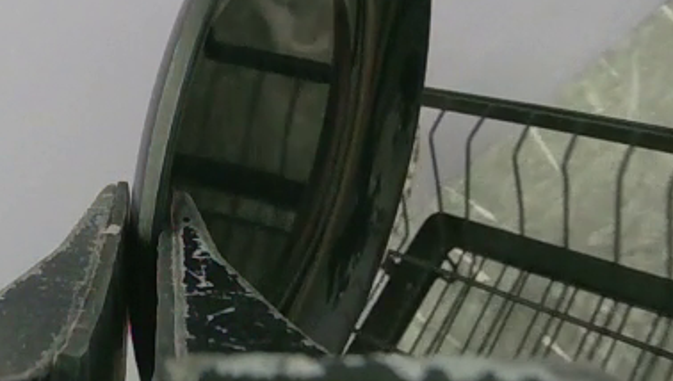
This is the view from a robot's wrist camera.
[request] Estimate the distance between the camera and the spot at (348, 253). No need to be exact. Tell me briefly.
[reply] Close to 238 mm.
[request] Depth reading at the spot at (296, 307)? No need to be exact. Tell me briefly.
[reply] About 221 mm.
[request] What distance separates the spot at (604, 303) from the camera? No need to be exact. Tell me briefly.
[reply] About 594 mm.
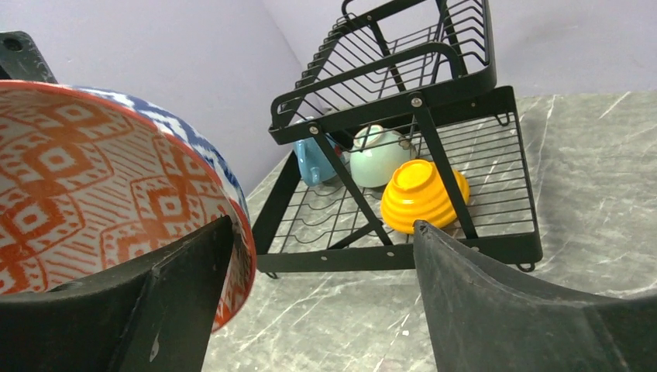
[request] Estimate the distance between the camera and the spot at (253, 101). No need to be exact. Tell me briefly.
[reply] Close to 841 mm.
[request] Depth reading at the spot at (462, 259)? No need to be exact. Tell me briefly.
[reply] About 96 mm.
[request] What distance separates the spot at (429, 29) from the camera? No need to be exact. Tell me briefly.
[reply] About 583 mm.
